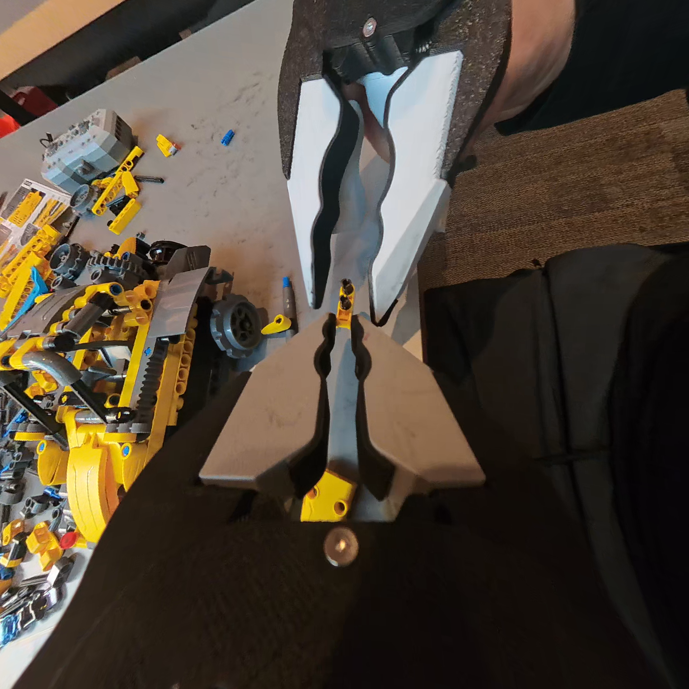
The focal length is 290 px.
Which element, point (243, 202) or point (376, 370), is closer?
point (376, 370)

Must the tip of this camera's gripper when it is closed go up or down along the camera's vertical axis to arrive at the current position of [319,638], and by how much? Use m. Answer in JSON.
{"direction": "down", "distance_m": 0.056}

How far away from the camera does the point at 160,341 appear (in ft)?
0.50

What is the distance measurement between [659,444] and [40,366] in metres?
0.30

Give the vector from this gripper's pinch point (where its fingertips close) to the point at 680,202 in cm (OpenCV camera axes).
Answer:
(85.3, -34.7, 58.2)

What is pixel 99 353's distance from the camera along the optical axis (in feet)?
0.55

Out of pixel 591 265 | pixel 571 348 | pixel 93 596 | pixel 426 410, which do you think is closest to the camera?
pixel 93 596

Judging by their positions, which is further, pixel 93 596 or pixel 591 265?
pixel 591 265

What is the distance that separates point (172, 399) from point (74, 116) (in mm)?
551

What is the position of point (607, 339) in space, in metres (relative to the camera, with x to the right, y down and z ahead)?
(0.188, -0.003, 0.206)

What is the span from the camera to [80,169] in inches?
12.38

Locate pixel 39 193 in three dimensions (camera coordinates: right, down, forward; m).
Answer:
(-0.410, -0.203, 0.389)

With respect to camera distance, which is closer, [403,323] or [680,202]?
[403,323]

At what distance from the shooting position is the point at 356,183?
164 millimetres

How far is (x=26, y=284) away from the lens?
297mm

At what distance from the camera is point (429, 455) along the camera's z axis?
6.9cm

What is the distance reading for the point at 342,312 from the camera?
0.479 ft

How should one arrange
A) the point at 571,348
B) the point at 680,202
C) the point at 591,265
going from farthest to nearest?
1. the point at 680,202
2. the point at 591,265
3. the point at 571,348

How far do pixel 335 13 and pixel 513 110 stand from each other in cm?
10.5

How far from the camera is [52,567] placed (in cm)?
18.9

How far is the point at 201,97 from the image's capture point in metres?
0.32

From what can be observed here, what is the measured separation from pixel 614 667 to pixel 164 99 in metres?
0.53

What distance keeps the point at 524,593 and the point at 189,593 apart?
51mm

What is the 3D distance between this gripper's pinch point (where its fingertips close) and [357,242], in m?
0.07

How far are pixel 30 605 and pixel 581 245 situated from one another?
112.2 centimetres

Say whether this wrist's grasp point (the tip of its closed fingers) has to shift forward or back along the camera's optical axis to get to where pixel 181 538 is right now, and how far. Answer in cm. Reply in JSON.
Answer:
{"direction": "back", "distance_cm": 9.8}

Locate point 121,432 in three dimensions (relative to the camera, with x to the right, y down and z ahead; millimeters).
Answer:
(-98, 39, 126)
